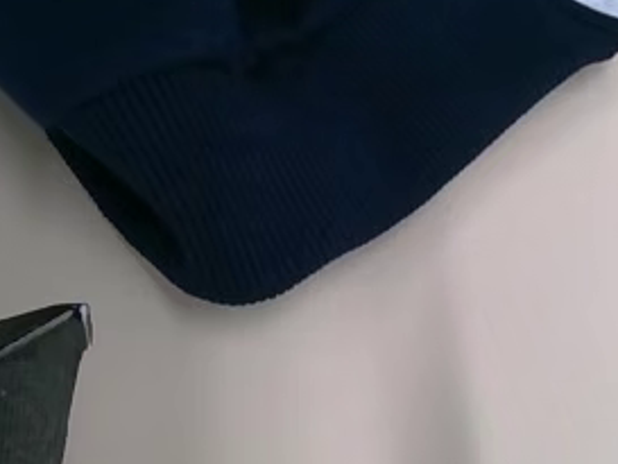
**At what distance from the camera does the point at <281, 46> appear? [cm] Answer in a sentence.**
The point at <281, 46> has a depth from the camera of 17.0 cm.

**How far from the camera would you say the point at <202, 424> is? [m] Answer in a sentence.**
Measured from the camera, the point at <202, 424> is 0.160 m away.

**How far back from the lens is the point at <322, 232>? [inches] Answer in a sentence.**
The camera is separated from the point at <322, 232> by 6.1 in.

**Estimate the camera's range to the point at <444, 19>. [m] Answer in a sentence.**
Seen from the camera, the point at <444, 19> lies at a depth of 0.183 m.

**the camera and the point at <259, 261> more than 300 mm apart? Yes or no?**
no

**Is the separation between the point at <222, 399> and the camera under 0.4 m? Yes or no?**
yes

